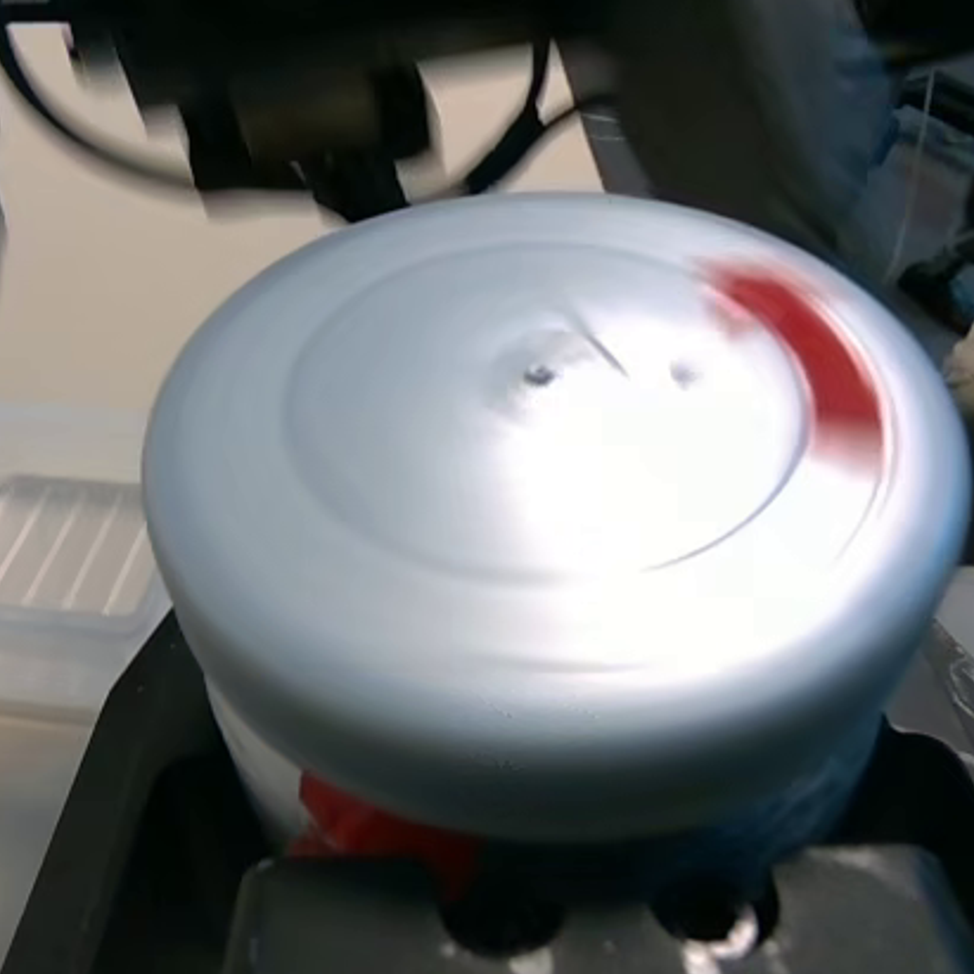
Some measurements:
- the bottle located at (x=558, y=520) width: 2.3 inches.
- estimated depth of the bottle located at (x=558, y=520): 2.6 inches.
